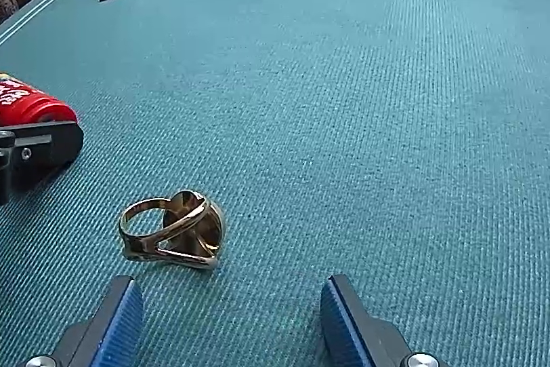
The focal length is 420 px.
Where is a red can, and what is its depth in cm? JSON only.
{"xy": [0, 100], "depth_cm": 18.7}
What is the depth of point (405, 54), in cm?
20.5
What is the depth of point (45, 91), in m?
0.246
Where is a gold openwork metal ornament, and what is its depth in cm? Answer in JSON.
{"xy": [188, 238], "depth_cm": 13.7}
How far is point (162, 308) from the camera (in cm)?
13.4
